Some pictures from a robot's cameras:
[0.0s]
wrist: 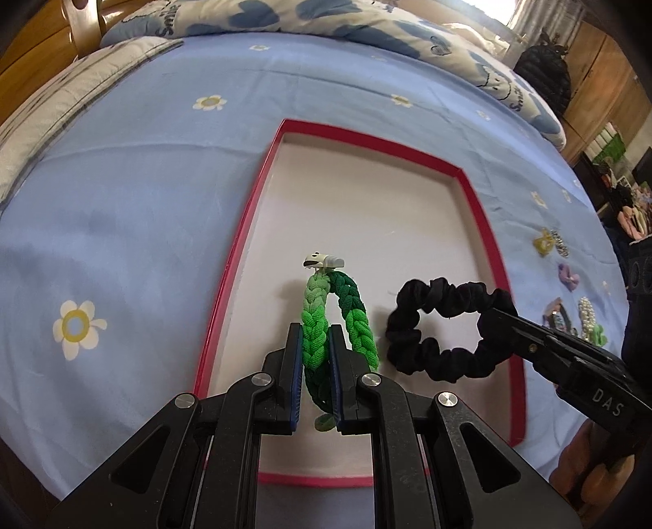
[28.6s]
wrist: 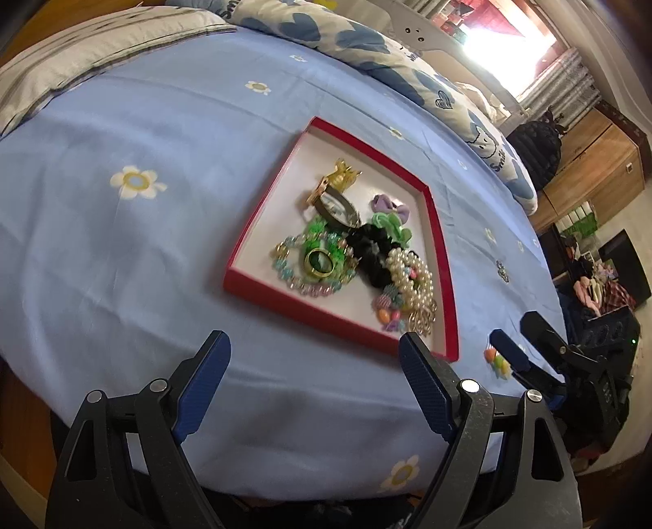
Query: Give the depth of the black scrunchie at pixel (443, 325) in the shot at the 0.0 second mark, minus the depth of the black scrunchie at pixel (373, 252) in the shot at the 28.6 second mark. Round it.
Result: -5 centimetres
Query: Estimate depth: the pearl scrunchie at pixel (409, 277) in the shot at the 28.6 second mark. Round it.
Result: approximately 23 centimetres
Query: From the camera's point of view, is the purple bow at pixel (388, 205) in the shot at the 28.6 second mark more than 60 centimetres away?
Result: no
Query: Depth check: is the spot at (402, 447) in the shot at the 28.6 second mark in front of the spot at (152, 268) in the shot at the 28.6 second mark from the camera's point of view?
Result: no
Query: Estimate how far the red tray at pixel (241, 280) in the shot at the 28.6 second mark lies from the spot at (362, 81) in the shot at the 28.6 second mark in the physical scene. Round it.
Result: approximately 80 centimetres
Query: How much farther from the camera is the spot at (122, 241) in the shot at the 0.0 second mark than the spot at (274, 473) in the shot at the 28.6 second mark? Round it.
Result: 3 centimetres
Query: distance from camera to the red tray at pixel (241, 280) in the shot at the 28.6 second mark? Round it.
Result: approximately 15 centimetres
